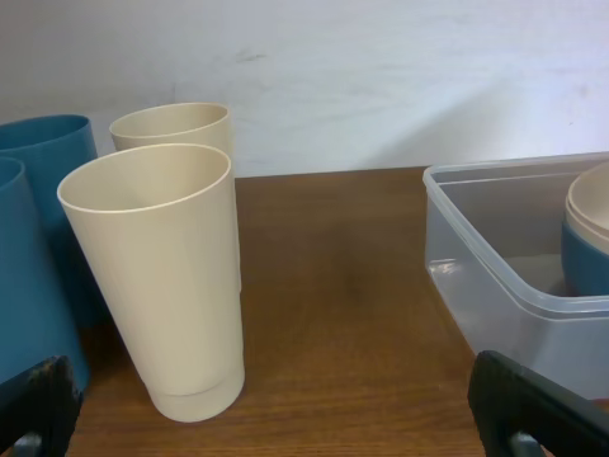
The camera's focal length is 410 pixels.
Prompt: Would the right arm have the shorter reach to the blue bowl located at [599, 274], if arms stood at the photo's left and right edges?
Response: yes

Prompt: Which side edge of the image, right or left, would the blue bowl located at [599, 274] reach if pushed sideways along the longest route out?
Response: left

